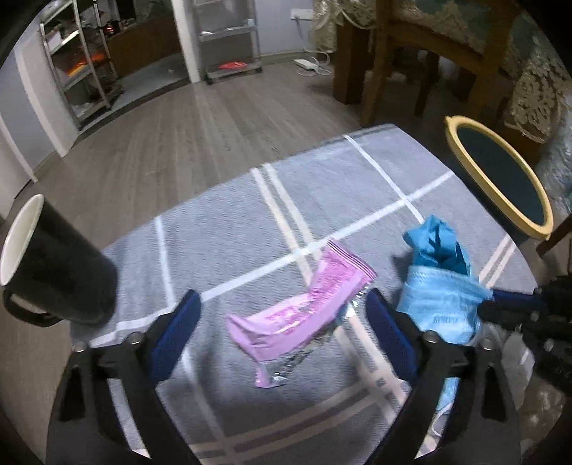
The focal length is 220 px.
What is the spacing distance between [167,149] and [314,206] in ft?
2.329

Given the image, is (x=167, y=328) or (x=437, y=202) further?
(x=437, y=202)

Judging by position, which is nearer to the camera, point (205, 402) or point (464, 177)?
point (205, 402)

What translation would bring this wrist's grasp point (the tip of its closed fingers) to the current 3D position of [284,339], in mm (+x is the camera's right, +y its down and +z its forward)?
(1, 31, -4)

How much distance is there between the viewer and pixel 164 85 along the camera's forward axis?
1208 millimetres

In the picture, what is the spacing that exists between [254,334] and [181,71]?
2144 millimetres

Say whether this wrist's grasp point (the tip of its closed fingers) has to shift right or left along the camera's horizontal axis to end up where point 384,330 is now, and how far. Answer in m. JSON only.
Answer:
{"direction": "right", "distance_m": 0.044}

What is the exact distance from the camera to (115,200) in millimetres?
567

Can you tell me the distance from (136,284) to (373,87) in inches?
30.40

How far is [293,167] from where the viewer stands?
0.235m

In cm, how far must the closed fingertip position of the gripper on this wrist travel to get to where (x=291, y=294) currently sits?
3.8

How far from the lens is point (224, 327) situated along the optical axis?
15.3 cm

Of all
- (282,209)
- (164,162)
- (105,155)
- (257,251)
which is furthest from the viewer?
(105,155)

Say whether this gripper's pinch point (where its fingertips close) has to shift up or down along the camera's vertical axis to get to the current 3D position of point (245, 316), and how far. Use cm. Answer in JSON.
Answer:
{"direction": "down", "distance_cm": 2.8}

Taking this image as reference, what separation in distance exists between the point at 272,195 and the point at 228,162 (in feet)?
1.474

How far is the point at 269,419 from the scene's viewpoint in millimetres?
115

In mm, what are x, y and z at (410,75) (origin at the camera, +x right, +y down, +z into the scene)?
(881, -1093, 1028)

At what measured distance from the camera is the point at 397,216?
197mm

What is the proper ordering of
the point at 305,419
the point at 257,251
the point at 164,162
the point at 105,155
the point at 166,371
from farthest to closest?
the point at 105,155, the point at 164,162, the point at 257,251, the point at 305,419, the point at 166,371

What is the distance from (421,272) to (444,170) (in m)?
0.199

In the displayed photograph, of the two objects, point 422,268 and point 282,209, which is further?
point 282,209

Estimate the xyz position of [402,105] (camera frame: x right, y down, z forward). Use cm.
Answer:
(56.9, -61.5, 81.1)

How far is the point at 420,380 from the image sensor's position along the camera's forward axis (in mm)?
45

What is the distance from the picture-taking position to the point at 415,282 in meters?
0.123

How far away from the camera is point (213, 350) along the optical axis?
14.3 centimetres

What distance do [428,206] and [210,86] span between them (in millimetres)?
1281

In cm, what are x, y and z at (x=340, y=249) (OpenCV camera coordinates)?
(4.9, 1.3, 18.2)
